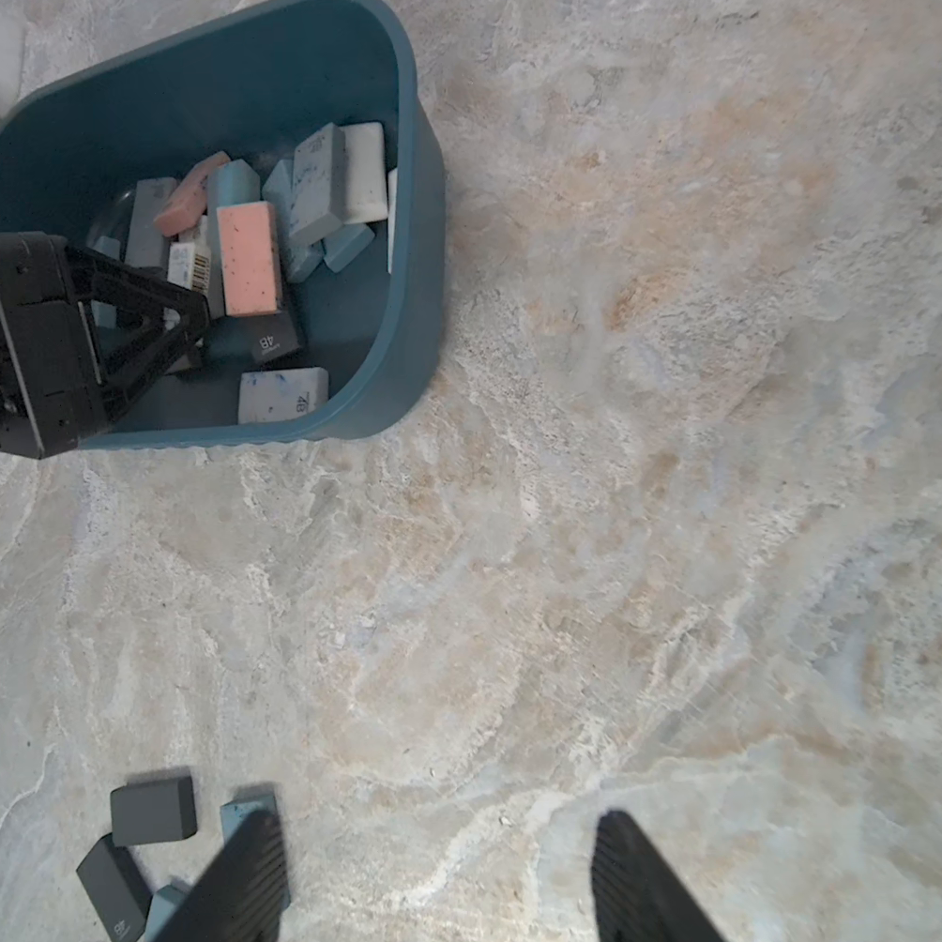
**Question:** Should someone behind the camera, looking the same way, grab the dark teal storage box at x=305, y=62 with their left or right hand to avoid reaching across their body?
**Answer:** left

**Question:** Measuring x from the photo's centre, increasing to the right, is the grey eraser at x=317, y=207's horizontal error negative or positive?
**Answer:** negative

